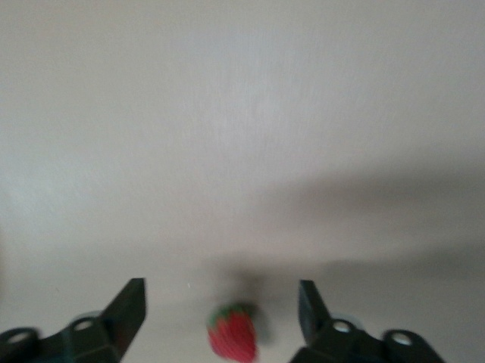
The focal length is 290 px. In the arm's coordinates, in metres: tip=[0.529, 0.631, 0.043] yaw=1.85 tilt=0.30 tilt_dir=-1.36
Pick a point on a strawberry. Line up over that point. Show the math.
Strawberry: at (229, 327)
Going straight down, the gripper lands at: (244, 264)
Error right in the image ≈ -0.005 m
Error up in the image ≈ -0.035 m
Image right, in the arm's axes = (cos(yaw), sin(yaw)) = (cos(1.85), sin(1.85)) = (-0.276, 0.961)
Image up, in the arm's axes = (-sin(yaw), cos(yaw)) = (-0.961, -0.276)
Move = error right × image right + error up × image up = -0.005 × (-0.276, 0.961) + (-0.035) × (-0.961, -0.276) = (0.035, 0.005) m
Goal = tip + move = (0.529, 0.631) + (0.035, 0.005) = (0.564, 0.636) m
Distance to move = √(0.035² + 0.005²) = 0.035 m
Lined up before the move (within 0.02 m)? 0.035 ≥ 0.02, so no
